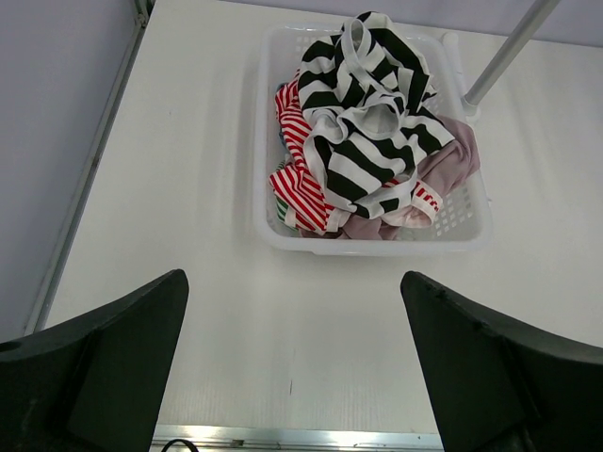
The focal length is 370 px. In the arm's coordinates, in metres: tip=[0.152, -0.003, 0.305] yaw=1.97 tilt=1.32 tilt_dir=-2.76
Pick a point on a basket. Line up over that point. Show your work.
Basket: at (396, 243)
Going straight down, the gripper lands at: (274, 359)
Offset right in the image ≈ 0.118 m
Offset up in the image ≈ 0.108 m
Image right, in the arm's axes = (cos(yaw), sin(yaw)) = (cos(1.97), sin(1.97)) = (-0.389, 0.921)
Image up, in the arm's axes = (-sin(yaw), cos(yaw)) = (-0.921, -0.389)
Move = offset right × image right + offset up × image up = 0.118 × (-0.389, 0.921) + 0.108 × (-0.921, -0.389) = (-0.145, 0.067) m
Goal = tip + move = (0.152, -0.003) + (-0.145, 0.067) = (0.007, 0.064) m
Length of the move = √((-0.145)² + 0.067²) = 0.160 m
Lined up already (within 0.02 m)? 0.160 ≥ 0.02, so no
